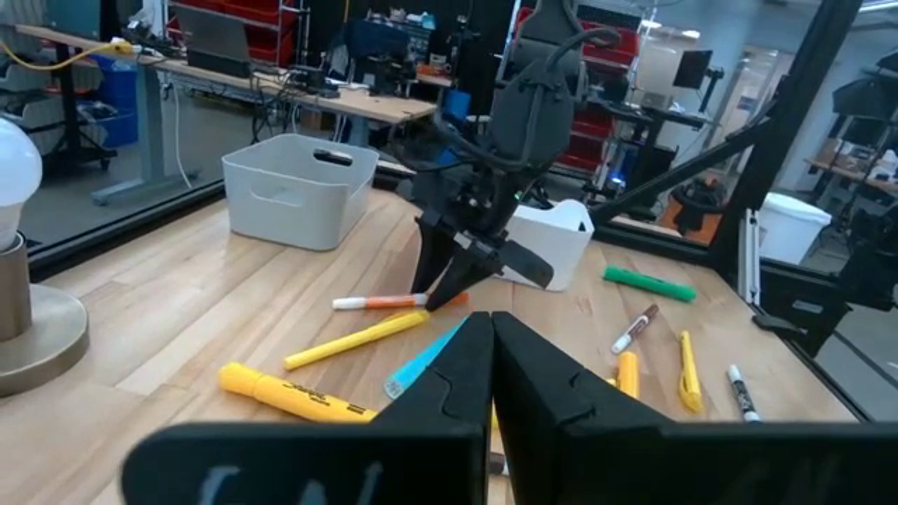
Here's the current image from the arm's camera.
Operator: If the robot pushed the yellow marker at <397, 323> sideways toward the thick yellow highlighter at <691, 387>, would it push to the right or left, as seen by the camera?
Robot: Right
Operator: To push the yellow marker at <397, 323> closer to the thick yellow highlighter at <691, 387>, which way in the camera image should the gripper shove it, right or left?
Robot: Right
